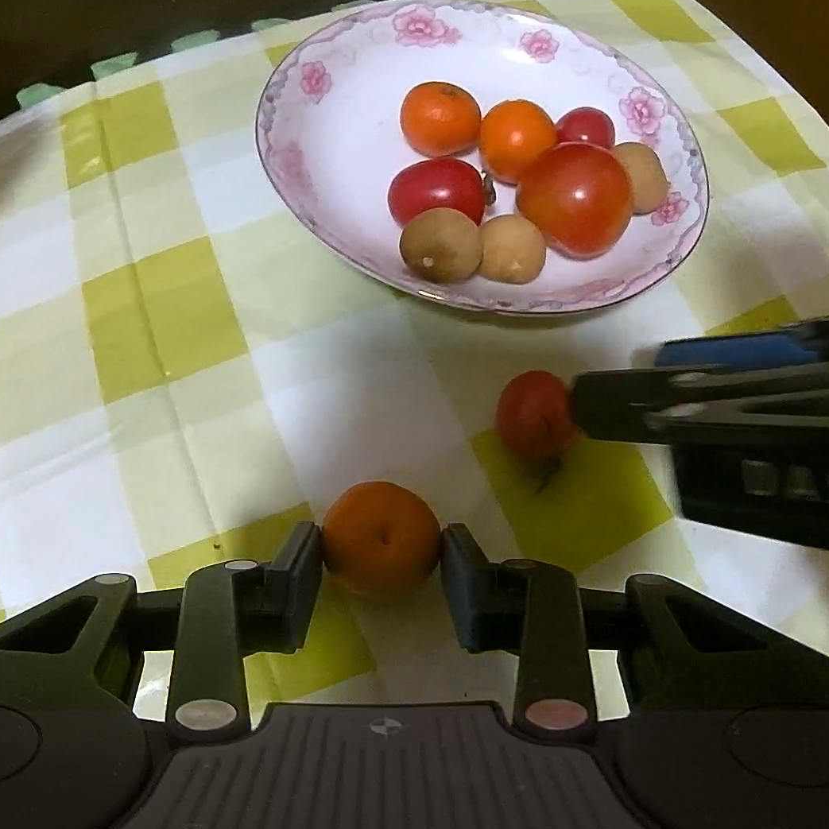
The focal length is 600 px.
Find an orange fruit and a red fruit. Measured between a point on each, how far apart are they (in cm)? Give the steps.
Orange fruit: pixel (379, 533), depth ≈ 13.9 cm
Red fruit: pixel (538, 429), depth ≈ 17.6 cm
Gap in the image plane ≈ 5.3 cm
Depth gap = 17.6 - 13.9 = 3.7 cm
Total distance = √(gap in the image plane² + depth gap²) = √(5.3² + 3.7²) = 6.5 cm
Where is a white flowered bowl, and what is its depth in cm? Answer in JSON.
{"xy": [331, 142], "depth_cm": 22.5}
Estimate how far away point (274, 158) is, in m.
0.20
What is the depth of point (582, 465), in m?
0.19
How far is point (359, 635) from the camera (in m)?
0.17
